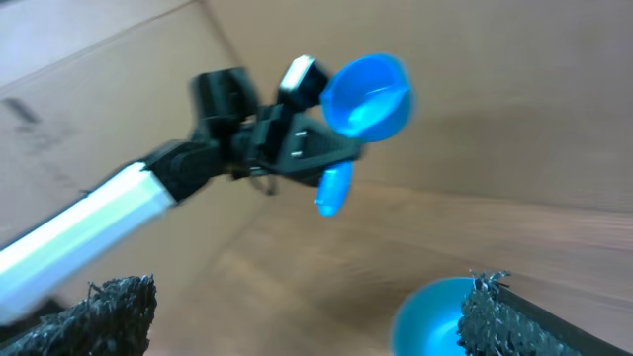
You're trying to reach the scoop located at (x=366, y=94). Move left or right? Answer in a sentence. I'm going with right.
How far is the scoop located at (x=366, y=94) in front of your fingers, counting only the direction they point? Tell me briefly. About 27.7 centimeters.
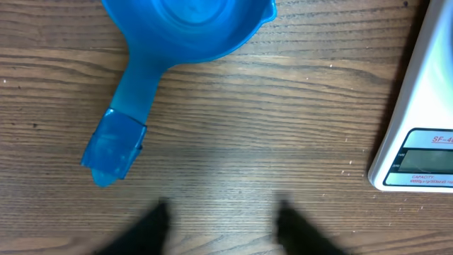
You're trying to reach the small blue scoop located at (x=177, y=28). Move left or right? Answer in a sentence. I'm going with left.
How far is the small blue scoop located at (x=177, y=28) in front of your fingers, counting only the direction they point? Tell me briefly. About 9.2 centimeters.
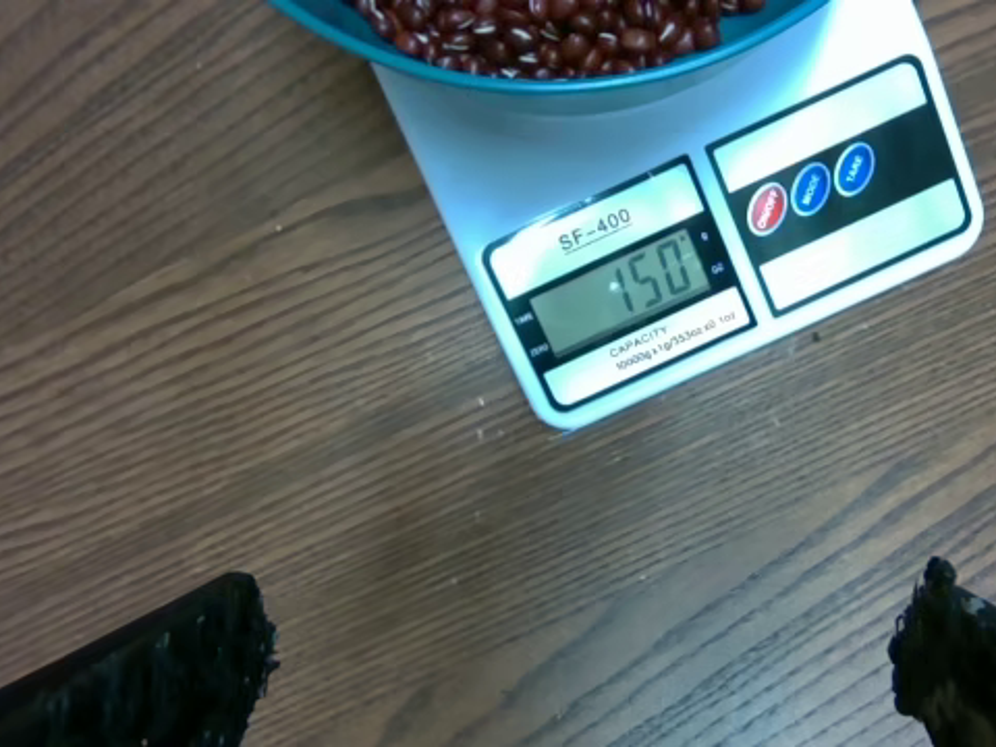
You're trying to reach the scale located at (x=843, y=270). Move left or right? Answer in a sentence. I'm going with right.
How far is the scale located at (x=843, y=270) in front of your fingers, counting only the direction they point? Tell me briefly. About 13.0 centimeters.
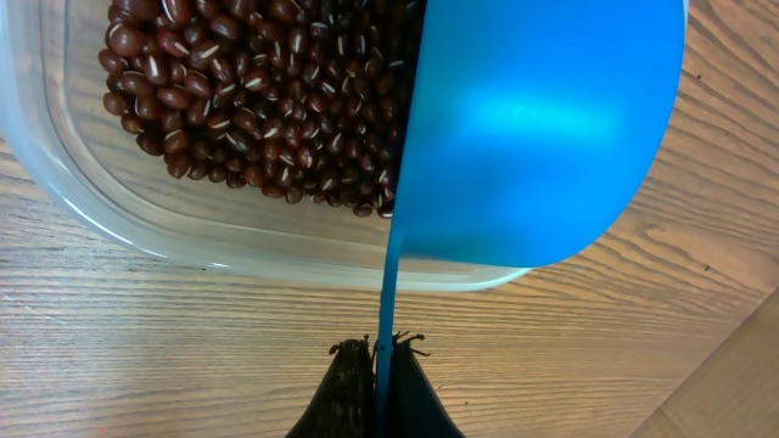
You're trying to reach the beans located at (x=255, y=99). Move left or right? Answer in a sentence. I'm going with left.
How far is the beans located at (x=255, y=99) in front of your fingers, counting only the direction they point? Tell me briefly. About 4.5 centimeters.
